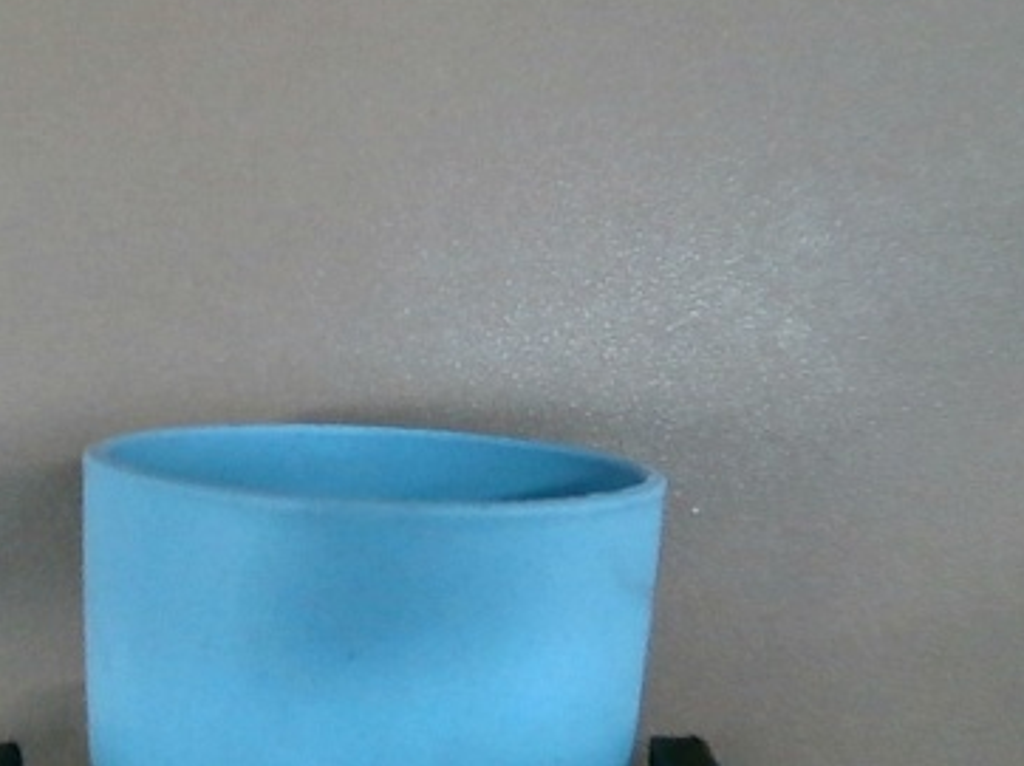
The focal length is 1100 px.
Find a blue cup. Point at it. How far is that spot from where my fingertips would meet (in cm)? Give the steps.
Where the fingertips would meet: at (339, 764), depth ~ 16.4 cm
Blue cup: at (369, 637), depth ~ 12.1 cm
Ahead = object depth - fingertip depth = 12.1 - 16.4 = -4.3 cm
Right of the fingertips ~ 0.6 cm
Down from the fingertips ~ -3.0 cm
Total distance = sqrt(ahead**2 + right**2 + down**2) = sqrt((-4.3)**2 + 0.6**2 + (-3.0)**2) = 5.3 cm
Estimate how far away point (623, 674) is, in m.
0.144
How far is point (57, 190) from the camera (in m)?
0.191
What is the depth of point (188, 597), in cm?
12.5
